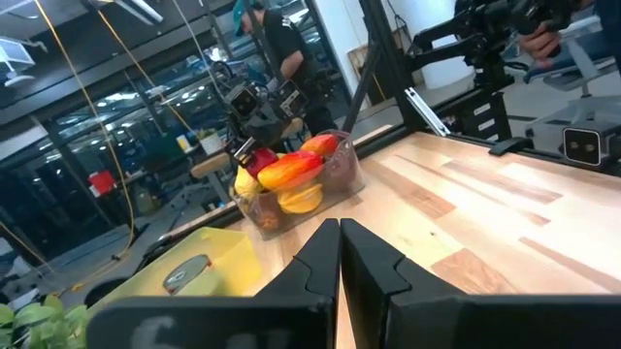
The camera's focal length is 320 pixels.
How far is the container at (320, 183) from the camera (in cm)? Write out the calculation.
True size ~ 23.9 cm
Edges: (243, 212), (356, 156)
Size in pixels = sqrt((356 - 243)**2 + (212 - 156)**2) = 126 px
Distance from the camera = focal length * true size / size in pixels = 320 * 23.9 / 126 = 60.7 cm
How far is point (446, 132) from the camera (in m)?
0.689
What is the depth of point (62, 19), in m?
4.195
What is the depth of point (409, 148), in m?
0.707
